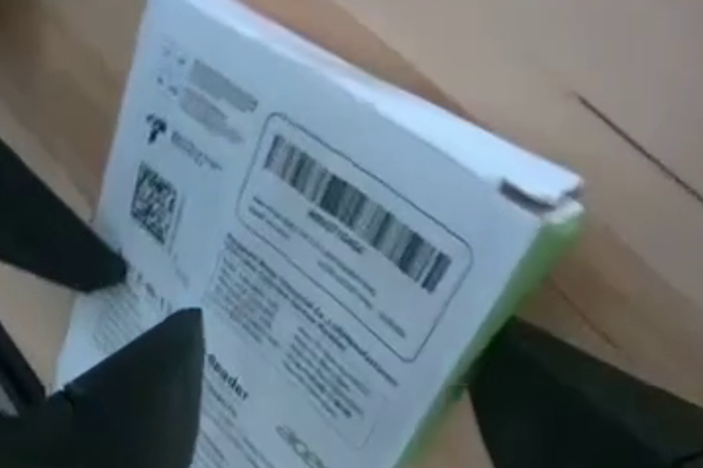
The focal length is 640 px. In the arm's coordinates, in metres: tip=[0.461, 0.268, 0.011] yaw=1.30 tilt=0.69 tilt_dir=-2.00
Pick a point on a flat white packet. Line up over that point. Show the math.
Flat white packet: at (309, 307)
Where the gripper would land: (351, 345)
Error right in the picture ≈ -0.010 m
Error up in the picture ≈ 0.005 m
Picture right, in the arm's axes = (cos(yaw), sin(yaw)) = (cos(1.30), sin(1.30)) = (0.267, 0.964)
Picture up, in the arm's axes = (-sin(yaw), cos(yaw)) = (-0.964, 0.267)
Move = error right * picture right + error up * picture up = -0.010 * (0.267, 0.964) + 0.005 * (-0.964, 0.267) = (-0.007, -0.008) m
Goal = tip + move = (0.461, 0.268) + (-0.007, -0.008) = (0.454, 0.260) m
Length of the move = sqrt((-0.007)^2 + (-0.008)^2) = 0.011 m
Lined up already (within 0.02 m)? 0.011 < 0.02, so yes
